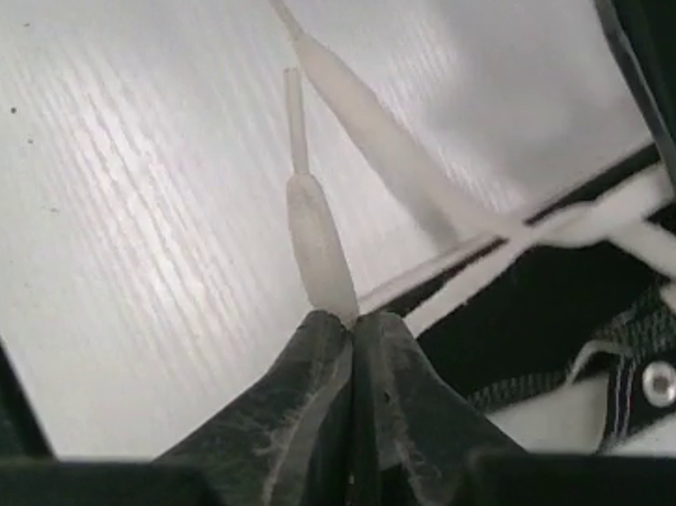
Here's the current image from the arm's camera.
Query: What's the distance from my viewpoint to the spot at column 472, row 240? [meters] Format: JSON
Result: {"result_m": 0.260}
Query: The spot at column 572, row 28 is how far from the camera? [meters] Format: JSON
Result: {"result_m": 0.257}
Query: depth of the spot at column 15, row 69
[meters] Format: JSON
Result: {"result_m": 0.267}
Query: How far into the scene is the spot at column 162, row 47, counting from the camera? [meters] Format: JSON
Result: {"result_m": 0.264}
Query: distance camera the spot at column 537, row 131
[meters] Format: JSON
Result: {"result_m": 0.259}
Query: For this image, determine the depth of the spot at column 455, row 382. [meters] Format: JSON
Result: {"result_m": 0.234}
